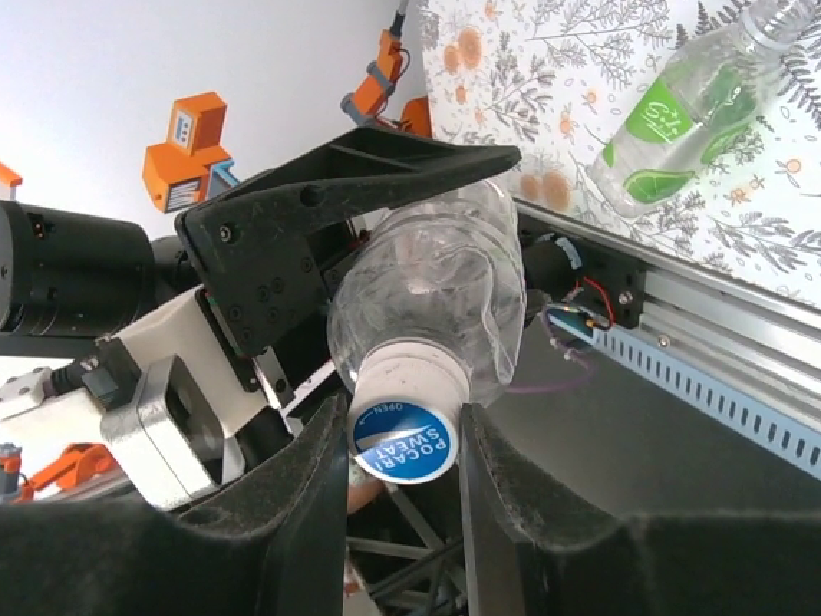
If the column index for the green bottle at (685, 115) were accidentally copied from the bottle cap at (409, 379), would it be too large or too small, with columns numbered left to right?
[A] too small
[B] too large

A

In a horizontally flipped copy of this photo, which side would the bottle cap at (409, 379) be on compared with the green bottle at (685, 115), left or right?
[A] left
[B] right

B

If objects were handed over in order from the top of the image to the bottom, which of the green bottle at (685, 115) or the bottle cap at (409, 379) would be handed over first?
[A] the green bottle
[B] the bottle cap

A

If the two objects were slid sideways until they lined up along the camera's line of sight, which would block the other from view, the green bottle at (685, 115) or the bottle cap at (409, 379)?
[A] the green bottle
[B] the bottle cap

B

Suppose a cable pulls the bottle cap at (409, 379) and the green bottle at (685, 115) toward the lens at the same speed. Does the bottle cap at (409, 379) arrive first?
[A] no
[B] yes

B

